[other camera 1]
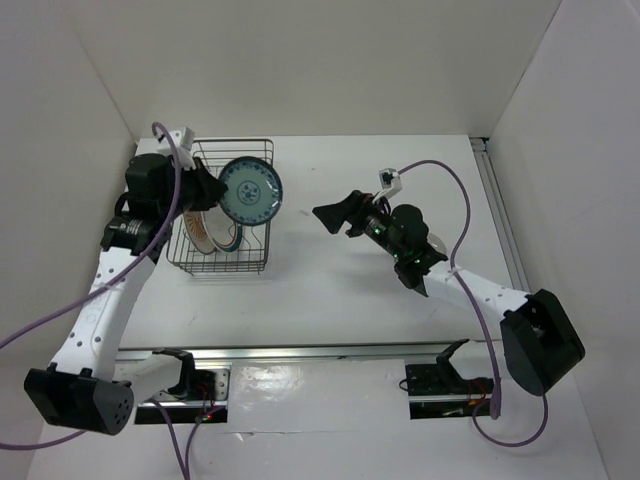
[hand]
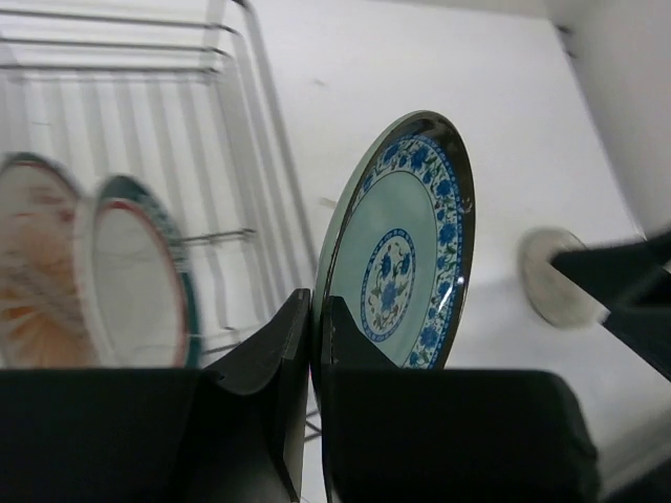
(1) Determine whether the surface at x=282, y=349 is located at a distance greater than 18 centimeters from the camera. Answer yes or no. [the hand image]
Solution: no
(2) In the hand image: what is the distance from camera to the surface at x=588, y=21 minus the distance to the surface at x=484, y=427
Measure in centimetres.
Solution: 75.4 centimeters
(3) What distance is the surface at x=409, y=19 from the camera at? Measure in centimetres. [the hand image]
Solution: 62.6 centimeters
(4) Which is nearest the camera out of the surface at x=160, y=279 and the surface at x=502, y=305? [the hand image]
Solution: the surface at x=160, y=279
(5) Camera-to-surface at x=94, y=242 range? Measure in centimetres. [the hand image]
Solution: 25.2 centimeters
